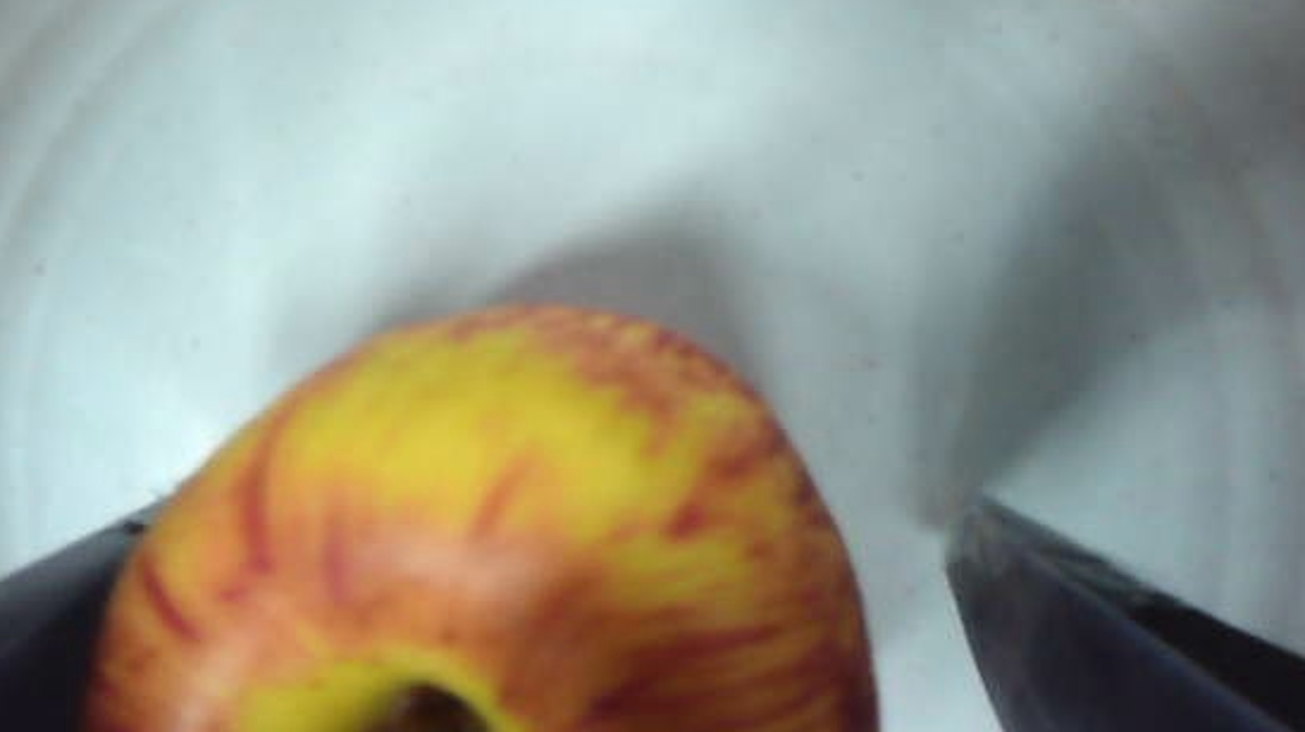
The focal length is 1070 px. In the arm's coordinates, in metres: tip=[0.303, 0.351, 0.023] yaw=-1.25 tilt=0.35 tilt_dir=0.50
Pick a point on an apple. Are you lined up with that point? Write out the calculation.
Apple: pixel (518, 563)
Going straight down, the gripper lands at: (581, 519)
Offset right in the image ≈ -0.001 m
Offset up in the image ≈ 0.010 m (measured parallel to the ground, though from here the point appears below the landing spot)
Image right, in the arm's axes = (cos(yaw), sin(yaw)) = (cos(-1.25), sin(-1.25)) = (0.315, -0.949)
Image up, in the arm's axes = (-sin(yaw), cos(yaw)) = (0.949, 0.315)
Move = offset right × image right + offset up × image up = -0.001 × (0.315, -0.949) + 0.010 × (0.949, 0.315) = (0.009, 0.004) m
Goal = tip + move = (0.303, 0.351) + (0.009, 0.004) = (0.312, 0.355) m
Distance to move = √(0.009² + 0.004²) = 0.010 m
Lined up (within 0.02 m)? 0.010 < 0.02, so yes
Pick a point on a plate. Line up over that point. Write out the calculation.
Plate: pixel (888, 65)
Going straight down, the gripper lands at: (581, 519)
Offset right in the image ≈ 0.035 m
Offset up in the image ≈ 0.055 m
Image right, in the arm's axes = (cos(yaw), sin(yaw)) = (cos(-1.25), sin(-1.25)) = (0.315, -0.949)
Image up, in the arm's axes = (-sin(yaw), cos(yaw)) = (0.949, 0.315)
Move = offset right × image right + offset up × image up = 0.035 × (0.315, -0.949) + 0.055 × (0.949, 0.315) = (0.063, -0.016) m
Goal = tip + move = (0.303, 0.351) + (0.063, -0.016) = (0.366, 0.335) m
Distance to move = √(0.063² + (-0.016)²) = 0.065 m
Already lined up (within 0.02 m)? 0.065 ≥ 0.02, so no
